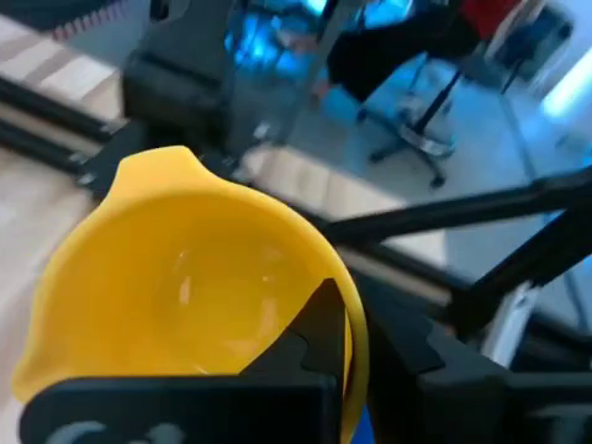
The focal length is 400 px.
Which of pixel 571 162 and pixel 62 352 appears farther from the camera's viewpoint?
pixel 571 162

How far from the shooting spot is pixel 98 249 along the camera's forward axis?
0.344ft

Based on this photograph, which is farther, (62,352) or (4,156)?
(4,156)

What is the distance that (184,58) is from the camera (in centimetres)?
31.6

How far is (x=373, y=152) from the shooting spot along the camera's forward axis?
218.3 cm

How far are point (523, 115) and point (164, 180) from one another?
4156 millimetres

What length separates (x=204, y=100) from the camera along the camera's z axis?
1.053 feet

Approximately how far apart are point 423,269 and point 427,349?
1.393 ft

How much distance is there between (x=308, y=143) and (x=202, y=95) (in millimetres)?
1722

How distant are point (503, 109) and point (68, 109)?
3.840 metres

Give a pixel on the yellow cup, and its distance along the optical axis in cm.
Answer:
(190, 290), 13.3 cm

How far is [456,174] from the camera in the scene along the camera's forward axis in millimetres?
2400

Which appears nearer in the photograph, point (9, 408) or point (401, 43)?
point (9, 408)

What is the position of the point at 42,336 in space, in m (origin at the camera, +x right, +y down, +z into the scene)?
(-0.063, 0.028, 0.100)

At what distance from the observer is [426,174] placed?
2.250 m

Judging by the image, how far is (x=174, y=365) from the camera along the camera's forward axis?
0.129 metres

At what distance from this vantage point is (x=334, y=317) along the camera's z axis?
7.9cm

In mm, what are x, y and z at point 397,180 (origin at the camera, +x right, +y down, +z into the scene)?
(539, -217, 2093)
